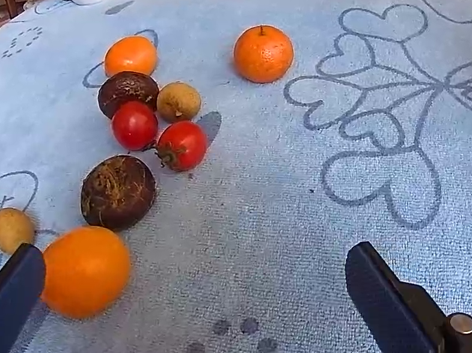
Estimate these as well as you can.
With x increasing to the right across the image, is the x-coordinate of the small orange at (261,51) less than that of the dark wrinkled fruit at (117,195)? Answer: No.
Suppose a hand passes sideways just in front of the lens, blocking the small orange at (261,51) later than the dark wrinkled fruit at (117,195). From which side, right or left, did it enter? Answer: Left.
